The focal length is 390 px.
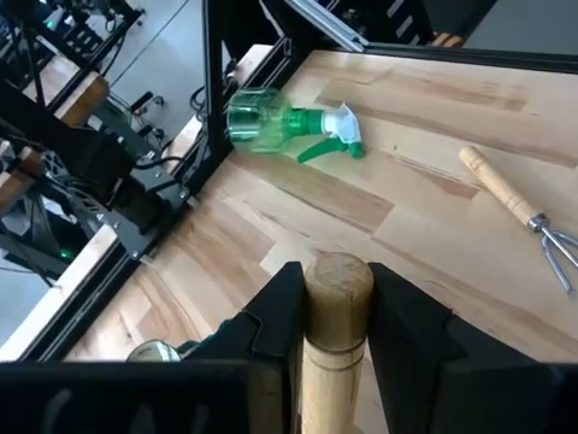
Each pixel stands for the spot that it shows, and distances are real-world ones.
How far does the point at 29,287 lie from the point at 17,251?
5.573ft

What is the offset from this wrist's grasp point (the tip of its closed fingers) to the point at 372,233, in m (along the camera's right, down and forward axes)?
(0.070, -0.004, 0.276)

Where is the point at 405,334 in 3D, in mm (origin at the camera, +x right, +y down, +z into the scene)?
(22, 23, 74)

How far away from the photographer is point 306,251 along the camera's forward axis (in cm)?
42.1

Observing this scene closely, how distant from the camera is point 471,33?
5.652ft

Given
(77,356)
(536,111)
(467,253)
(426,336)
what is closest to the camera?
(426,336)

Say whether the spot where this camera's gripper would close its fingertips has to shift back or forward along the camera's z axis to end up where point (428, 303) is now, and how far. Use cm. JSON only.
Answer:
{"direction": "back", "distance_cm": 3.1}

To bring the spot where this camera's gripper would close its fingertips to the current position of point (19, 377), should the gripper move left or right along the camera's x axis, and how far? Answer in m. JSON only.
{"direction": "left", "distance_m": 0.037}

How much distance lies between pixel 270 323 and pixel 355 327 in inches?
1.20

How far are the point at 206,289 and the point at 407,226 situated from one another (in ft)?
0.83

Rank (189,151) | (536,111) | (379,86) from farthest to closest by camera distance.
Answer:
1. (189,151)
2. (379,86)
3. (536,111)

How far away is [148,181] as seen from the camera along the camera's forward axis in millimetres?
635

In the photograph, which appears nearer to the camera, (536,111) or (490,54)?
(536,111)

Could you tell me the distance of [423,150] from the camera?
0.40 meters

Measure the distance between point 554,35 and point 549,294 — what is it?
1.63m

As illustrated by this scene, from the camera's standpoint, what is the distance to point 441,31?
1.84 m

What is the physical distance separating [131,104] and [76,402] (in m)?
3.86

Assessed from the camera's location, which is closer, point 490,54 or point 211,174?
point 490,54

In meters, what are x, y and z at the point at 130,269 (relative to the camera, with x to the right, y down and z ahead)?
(-0.237, 0.079, 0.590)

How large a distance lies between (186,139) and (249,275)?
358 mm

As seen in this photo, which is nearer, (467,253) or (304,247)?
(467,253)

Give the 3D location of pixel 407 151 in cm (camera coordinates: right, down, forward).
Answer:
(12.7, -7.0, 41.3)

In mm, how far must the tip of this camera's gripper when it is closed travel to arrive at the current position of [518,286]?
240

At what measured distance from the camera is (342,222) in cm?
41.3

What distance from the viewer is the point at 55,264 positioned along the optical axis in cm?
159.9

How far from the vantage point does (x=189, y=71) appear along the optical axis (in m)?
3.27

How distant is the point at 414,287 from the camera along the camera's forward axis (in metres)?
0.09
